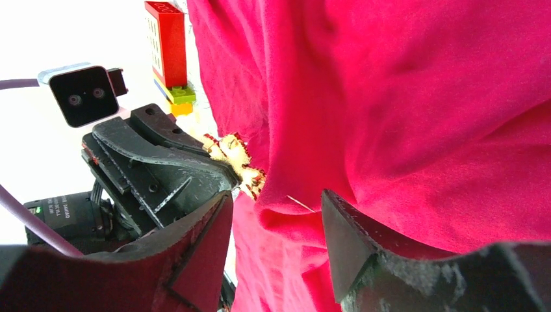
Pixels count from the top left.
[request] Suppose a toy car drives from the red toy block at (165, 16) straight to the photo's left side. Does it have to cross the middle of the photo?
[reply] No.
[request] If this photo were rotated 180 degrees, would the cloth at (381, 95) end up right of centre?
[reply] No.
